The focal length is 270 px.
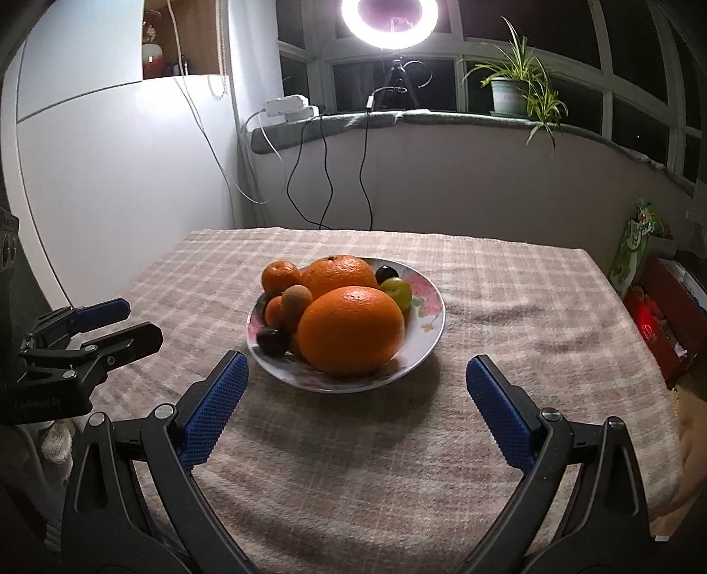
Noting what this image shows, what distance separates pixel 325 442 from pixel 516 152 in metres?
0.693

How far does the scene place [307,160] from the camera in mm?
667

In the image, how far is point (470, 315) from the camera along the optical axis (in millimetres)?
260

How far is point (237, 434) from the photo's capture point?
0.170m

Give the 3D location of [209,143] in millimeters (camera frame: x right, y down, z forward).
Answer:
(-385, -359, 582)

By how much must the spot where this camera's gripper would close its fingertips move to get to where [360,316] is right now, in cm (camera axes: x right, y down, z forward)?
(0.2, -1.2, 4.5)

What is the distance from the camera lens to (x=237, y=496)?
12.7 cm

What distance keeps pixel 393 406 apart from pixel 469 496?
90 millimetres

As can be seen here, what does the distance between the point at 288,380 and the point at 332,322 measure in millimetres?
53

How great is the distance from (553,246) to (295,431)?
0.782 metres

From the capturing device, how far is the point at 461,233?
685mm

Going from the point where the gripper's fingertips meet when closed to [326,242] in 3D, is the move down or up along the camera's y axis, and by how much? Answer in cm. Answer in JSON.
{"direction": "up", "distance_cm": 9.4}

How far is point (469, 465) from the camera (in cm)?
13.7

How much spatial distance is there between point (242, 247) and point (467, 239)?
375 millimetres

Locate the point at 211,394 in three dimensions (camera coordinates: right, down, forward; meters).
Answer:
(-0.049, 0.039, 0.077)

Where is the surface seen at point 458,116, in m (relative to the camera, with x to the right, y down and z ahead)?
(0.242, -0.382, 0.527)

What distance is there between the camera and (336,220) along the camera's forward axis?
75.1cm

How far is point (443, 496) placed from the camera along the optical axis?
12.3 centimetres

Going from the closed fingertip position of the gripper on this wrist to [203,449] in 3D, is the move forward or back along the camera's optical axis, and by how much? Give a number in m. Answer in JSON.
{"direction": "back", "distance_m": 0.065}

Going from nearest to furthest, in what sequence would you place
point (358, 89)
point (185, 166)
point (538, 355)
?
point (538, 355)
point (185, 166)
point (358, 89)

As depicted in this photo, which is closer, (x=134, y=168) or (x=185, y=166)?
(x=134, y=168)

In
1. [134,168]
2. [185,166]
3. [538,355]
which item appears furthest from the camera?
[185,166]

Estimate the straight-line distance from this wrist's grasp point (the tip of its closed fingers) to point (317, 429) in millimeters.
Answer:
91

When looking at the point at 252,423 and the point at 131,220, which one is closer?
the point at 252,423

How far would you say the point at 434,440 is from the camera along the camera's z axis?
15.9 centimetres

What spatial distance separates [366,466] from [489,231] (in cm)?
67.0
